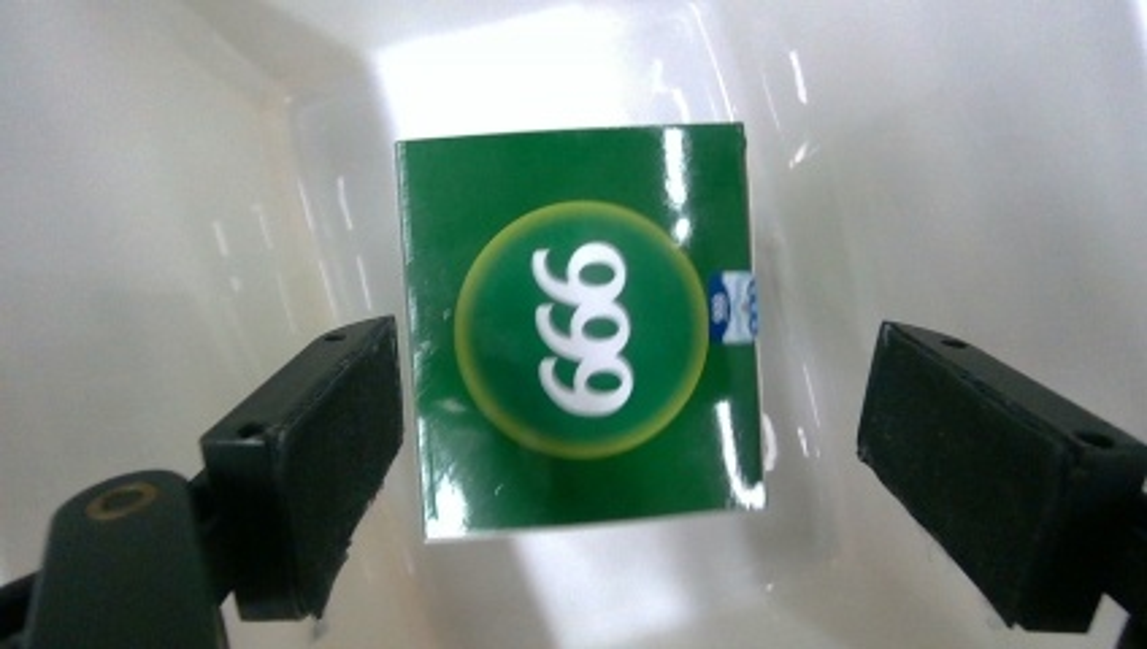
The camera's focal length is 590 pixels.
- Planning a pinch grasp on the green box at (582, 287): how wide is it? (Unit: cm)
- 7.5cm
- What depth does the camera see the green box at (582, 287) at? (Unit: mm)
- 126mm
